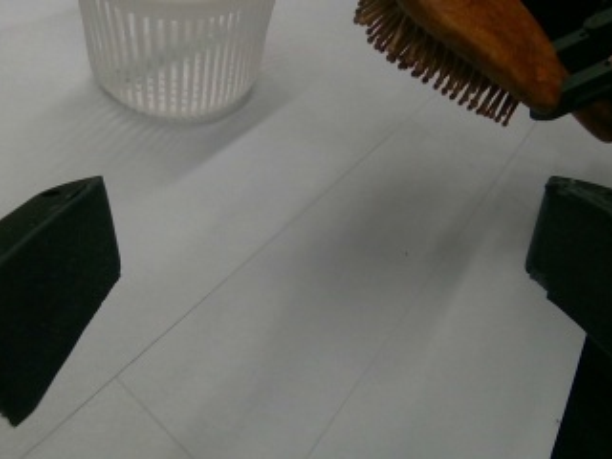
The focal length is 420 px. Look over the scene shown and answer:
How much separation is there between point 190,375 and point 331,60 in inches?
12.01

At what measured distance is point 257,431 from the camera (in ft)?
0.652

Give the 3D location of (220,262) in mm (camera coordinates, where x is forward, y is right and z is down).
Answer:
(242, -50, 20)

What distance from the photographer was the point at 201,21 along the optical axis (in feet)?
0.751

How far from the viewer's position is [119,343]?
0.202 meters

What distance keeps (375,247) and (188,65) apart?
167mm

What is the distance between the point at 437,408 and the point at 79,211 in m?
0.219

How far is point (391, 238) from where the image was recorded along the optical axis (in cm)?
28.9

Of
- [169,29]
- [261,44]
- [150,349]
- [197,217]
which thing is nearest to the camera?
[150,349]

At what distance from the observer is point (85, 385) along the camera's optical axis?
188mm

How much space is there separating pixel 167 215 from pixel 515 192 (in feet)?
0.934

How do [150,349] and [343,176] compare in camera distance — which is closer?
[150,349]

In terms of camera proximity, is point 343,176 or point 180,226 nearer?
point 180,226

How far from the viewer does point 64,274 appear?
0.229ft

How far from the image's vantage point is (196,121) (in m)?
0.297

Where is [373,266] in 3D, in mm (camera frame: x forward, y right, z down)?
(272, 44, 24)

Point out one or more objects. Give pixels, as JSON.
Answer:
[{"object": "bristles", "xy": [437, 62]}]

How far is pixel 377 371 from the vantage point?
233 mm
